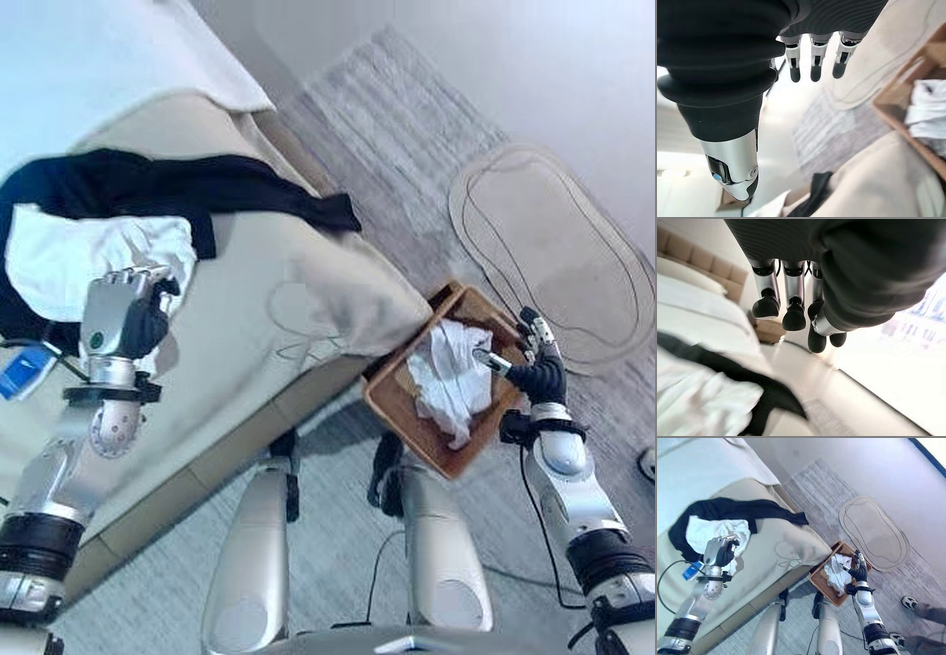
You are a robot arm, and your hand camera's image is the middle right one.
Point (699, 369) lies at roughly 22 cm from the camera.
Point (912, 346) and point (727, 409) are 197 cm apart.
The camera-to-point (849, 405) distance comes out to 138 cm.
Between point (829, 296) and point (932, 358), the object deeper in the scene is point (932, 358).
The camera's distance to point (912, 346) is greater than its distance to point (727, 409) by 142 cm.
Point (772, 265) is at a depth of 12 cm.
